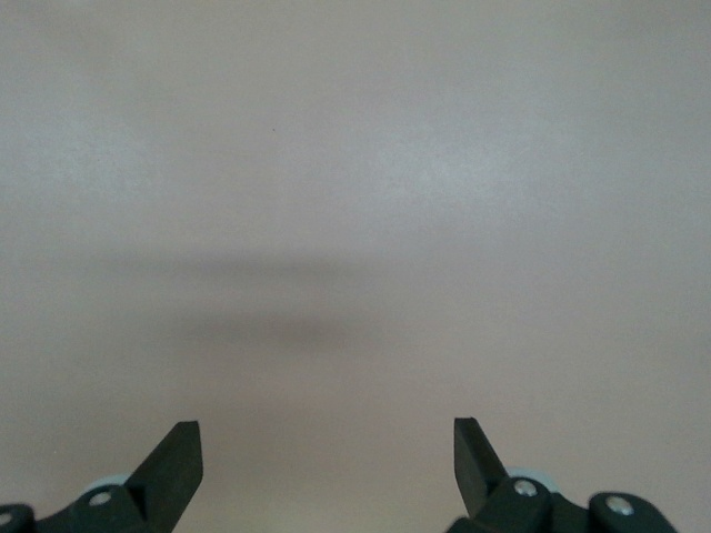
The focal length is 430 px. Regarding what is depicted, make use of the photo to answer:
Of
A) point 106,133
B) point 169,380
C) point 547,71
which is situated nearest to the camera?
point 547,71

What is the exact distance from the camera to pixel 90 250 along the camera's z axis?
0.616 m

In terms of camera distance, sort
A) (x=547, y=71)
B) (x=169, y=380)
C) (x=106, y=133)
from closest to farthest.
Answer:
(x=547, y=71)
(x=106, y=133)
(x=169, y=380)

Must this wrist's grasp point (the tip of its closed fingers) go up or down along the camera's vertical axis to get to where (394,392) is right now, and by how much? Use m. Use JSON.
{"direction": "down", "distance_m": 0.121}

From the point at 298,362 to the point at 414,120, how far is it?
37.6 cm

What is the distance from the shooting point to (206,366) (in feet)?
2.077

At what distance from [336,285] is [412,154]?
8.20 inches

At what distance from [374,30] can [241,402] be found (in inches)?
21.79

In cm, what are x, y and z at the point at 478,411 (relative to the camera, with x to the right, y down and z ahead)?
(17.5, 20.9, 62.4)

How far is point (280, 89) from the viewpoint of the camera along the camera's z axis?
57.5cm

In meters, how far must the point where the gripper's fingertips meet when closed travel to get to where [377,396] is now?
0.483

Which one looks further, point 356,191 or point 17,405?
point 17,405

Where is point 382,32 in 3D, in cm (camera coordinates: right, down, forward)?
(3.2, -30.9, 55.9)

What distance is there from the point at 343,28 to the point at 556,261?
0.424m

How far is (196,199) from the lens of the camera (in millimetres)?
600

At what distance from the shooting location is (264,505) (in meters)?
0.661

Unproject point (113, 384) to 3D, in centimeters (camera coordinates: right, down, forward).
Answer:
(-36.8, 17.6, 64.2)

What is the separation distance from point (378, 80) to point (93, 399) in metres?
0.624

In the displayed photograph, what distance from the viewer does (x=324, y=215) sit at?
1.953 ft

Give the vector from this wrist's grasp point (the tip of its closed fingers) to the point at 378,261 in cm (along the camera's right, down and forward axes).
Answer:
(3.9, -6.9, 43.7)

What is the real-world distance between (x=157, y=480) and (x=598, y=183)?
24.31 inches

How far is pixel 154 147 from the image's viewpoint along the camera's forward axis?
0.593 metres

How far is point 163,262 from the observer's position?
24.18 inches

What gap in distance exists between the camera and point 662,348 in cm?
60.0

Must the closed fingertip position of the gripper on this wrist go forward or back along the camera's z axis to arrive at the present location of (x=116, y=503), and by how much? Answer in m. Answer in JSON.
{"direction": "back", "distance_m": 0.063}

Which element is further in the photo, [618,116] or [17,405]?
[17,405]

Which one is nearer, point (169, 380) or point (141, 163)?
point (141, 163)
